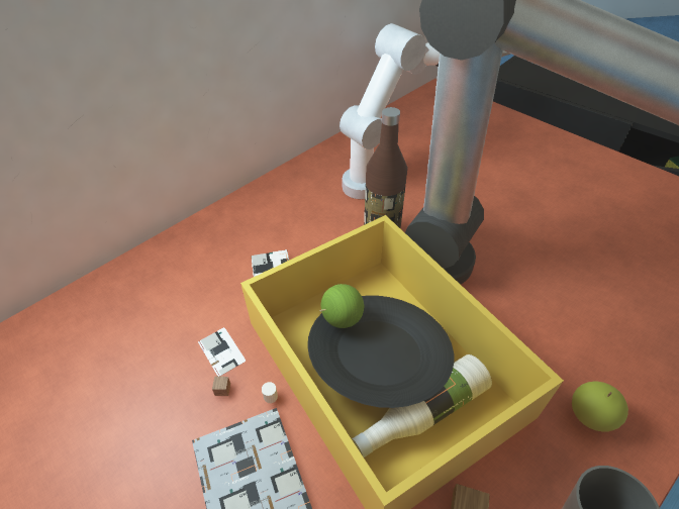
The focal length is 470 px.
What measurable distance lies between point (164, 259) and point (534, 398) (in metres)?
0.739

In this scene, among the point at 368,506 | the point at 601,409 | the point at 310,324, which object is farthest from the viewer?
the point at 310,324

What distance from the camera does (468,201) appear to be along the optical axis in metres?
0.813

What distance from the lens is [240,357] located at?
823 mm

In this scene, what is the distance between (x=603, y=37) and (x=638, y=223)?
1.926 feet

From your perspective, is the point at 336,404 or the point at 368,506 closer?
the point at 368,506

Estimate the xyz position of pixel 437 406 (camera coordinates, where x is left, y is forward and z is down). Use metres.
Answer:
(-0.142, 0.704, 0.223)

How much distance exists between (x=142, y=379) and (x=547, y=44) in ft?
2.567

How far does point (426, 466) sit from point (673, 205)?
2.852 feet

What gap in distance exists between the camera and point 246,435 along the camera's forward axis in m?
0.718

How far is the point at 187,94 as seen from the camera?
0.906m

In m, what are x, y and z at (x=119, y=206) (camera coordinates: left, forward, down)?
(0.446, 0.929, -0.097)

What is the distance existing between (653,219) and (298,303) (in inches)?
30.49

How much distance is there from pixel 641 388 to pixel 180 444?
73.3cm

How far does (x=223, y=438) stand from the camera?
28.14 inches

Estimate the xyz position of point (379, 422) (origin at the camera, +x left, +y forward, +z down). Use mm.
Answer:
(-58, 700, 247)

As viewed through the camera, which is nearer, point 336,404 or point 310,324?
point 336,404

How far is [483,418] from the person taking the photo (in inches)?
29.43

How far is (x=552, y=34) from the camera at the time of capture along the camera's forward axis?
58.7cm

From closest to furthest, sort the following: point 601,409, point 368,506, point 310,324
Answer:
point 368,506, point 601,409, point 310,324

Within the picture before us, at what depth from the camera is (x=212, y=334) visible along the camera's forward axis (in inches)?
33.64

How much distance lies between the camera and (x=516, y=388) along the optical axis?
746 millimetres
